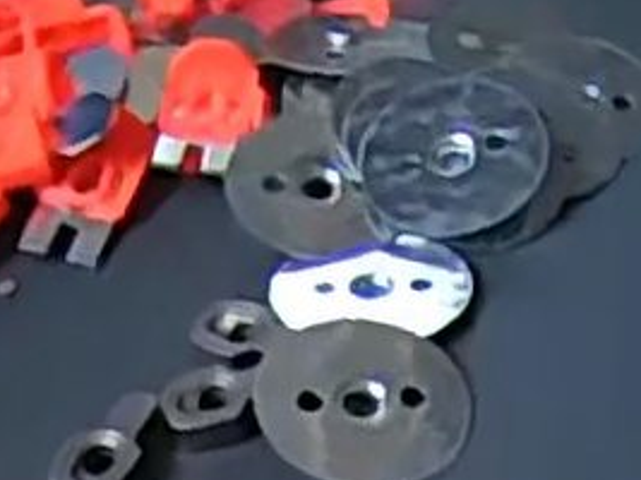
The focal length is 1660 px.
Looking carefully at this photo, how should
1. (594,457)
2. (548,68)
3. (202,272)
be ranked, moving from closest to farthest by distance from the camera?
(594,457)
(202,272)
(548,68)

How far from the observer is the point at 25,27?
0.458 metres

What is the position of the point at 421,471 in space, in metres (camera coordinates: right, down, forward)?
(0.021, 0.049, 0.351)

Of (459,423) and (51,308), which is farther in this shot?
(51,308)

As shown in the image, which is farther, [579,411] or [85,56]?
[85,56]

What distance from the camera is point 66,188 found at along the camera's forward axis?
42.3 centimetres

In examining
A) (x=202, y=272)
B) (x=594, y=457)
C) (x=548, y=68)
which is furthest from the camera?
(x=548, y=68)

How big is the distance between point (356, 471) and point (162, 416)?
0.145 ft

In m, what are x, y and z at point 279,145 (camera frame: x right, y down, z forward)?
(-0.010, -0.024, 0.424)

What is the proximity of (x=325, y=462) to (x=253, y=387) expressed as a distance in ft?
0.081

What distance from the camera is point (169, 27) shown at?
0.477 metres

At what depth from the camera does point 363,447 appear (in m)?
0.354

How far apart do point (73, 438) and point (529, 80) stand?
0.162 m

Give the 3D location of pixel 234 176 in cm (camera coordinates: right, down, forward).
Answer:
(-2.2, -1.6, 41.6)

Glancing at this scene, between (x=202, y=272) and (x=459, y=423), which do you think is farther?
(x=202, y=272)

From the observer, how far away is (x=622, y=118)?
0.440 m

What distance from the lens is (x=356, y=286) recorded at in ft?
1.292

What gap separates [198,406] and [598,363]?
9.2 centimetres

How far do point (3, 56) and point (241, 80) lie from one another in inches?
2.55

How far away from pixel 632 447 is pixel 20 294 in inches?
6.05

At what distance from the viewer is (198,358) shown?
375 mm

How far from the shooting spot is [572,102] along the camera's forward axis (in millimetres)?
441

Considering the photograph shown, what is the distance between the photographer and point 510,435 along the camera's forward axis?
0.359m
